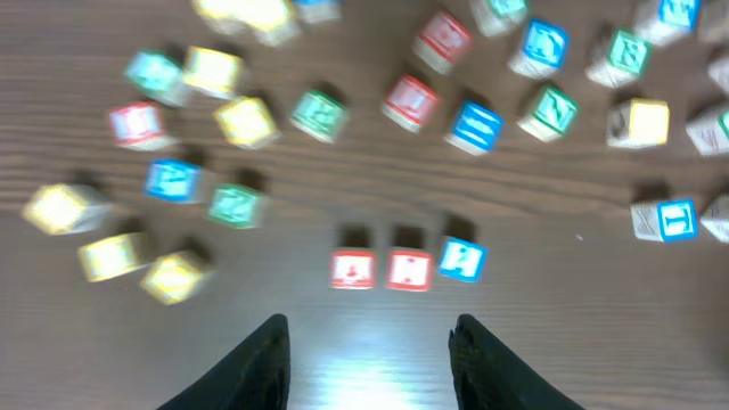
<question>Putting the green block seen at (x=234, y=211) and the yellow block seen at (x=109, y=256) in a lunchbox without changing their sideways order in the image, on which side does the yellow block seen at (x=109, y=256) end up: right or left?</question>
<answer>left</answer>
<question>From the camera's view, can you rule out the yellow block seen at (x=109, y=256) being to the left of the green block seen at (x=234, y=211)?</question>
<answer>no</answer>
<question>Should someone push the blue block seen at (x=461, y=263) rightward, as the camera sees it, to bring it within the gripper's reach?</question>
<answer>no</answer>
